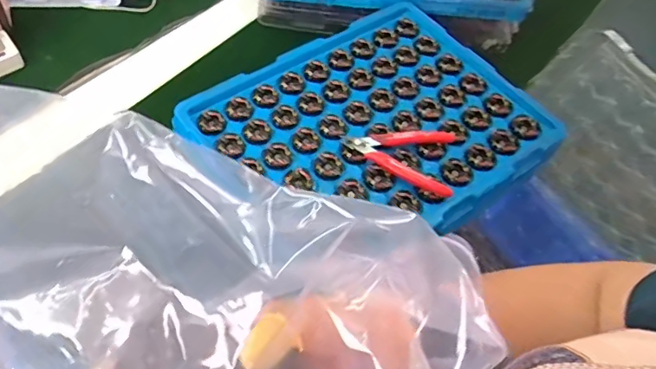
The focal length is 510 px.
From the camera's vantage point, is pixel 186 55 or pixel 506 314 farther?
pixel 186 55

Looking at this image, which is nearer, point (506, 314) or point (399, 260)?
point (399, 260)

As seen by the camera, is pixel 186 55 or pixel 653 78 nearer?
pixel 653 78

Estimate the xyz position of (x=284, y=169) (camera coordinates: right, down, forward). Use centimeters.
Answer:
(-4.8, -1.7, 54.5)

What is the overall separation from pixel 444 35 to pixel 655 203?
0.30 meters

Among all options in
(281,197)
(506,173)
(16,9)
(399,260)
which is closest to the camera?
(281,197)

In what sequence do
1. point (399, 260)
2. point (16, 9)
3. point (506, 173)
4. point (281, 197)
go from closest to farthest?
point (281, 197)
point (399, 260)
point (506, 173)
point (16, 9)

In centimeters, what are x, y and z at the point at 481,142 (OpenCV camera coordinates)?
(16.8, -5.0, 60.9)

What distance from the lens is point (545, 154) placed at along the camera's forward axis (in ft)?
1.98

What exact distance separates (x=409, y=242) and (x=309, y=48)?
1.319 ft

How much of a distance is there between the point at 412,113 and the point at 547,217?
284 mm

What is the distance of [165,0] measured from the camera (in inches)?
28.74

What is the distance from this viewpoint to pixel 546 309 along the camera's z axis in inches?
15.19

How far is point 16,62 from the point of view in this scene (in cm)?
61.3

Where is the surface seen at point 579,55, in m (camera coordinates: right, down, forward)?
(0.296, -0.157, 0.659)

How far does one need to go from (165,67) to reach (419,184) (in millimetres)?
384

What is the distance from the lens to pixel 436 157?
0.59m

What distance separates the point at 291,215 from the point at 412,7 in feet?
1.71

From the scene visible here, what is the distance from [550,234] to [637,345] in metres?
0.50

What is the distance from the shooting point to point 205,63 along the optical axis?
732mm

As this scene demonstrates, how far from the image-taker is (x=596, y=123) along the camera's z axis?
66.2 cm

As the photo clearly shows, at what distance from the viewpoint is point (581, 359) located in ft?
0.99

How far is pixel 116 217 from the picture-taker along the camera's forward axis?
22.8 centimetres
